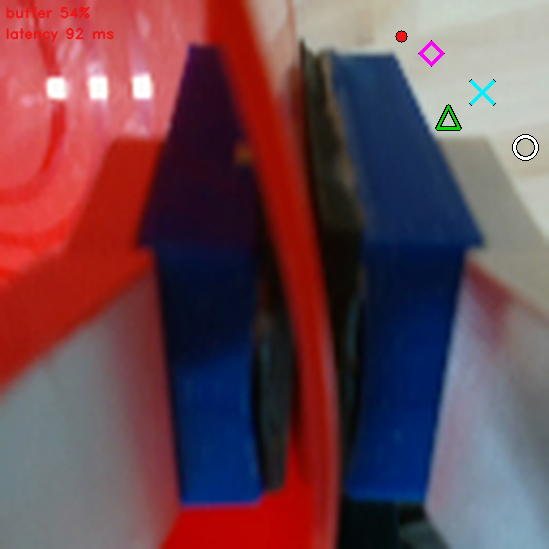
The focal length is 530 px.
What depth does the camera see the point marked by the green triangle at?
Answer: 427 millimetres
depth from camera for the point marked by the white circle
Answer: 436 millimetres
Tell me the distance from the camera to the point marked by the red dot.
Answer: 397 millimetres
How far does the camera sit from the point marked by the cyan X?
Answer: 415 millimetres
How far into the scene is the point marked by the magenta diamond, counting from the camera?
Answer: 402 millimetres
